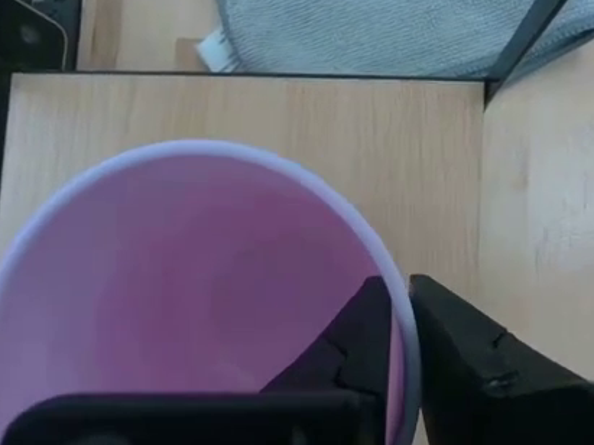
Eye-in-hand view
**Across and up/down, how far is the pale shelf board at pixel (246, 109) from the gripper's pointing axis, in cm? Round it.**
left: 5 centimeters, then up: 3 centimeters

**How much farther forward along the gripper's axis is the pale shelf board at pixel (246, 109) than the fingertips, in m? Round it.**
0.09 meters

